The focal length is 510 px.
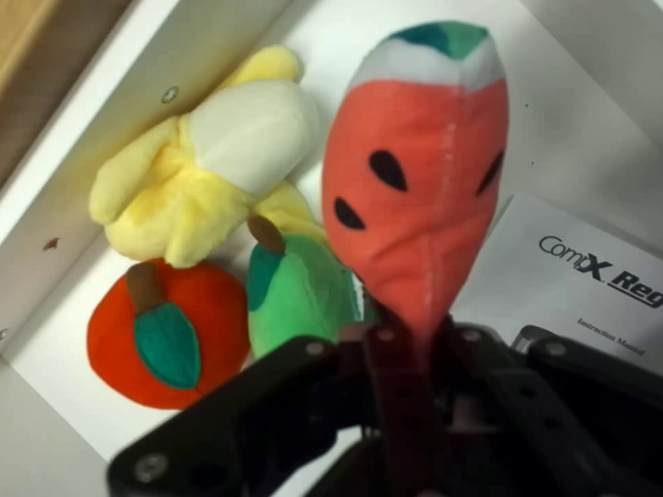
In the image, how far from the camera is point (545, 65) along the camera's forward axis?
234 millimetres

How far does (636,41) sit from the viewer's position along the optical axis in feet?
0.553

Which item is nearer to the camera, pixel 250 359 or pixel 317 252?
pixel 317 252

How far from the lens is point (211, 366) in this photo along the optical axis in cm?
24.2

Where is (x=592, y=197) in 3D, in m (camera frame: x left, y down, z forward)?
(-0.121, -0.024, 0.243)

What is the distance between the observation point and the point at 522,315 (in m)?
0.260

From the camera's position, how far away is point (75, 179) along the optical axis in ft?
0.681

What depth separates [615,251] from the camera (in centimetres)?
24.3

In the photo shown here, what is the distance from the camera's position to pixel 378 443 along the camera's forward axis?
0.290ft

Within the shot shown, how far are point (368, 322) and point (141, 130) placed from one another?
140 millimetres

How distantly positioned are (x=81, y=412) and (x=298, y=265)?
21.8cm

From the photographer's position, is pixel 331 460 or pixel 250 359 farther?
pixel 331 460

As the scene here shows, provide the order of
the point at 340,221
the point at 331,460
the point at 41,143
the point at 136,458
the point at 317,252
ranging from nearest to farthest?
the point at 136,458, the point at 340,221, the point at 41,143, the point at 317,252, the point at 331,460

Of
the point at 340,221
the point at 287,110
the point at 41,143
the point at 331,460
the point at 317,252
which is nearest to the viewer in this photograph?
the point at 340,221

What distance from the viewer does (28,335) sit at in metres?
0.328

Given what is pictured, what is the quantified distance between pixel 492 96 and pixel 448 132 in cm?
1.2

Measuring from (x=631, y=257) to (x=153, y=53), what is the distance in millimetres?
224

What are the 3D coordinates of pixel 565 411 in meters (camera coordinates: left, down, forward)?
(-0.042, 0.030, 0.094)

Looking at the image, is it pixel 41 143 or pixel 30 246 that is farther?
pixel 30 246

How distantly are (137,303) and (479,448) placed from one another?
0.184m

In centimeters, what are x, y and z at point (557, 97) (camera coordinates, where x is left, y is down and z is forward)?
(-10.2, -6.8, 23.6)

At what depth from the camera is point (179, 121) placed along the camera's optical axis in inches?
8.98

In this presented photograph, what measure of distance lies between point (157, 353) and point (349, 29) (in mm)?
177
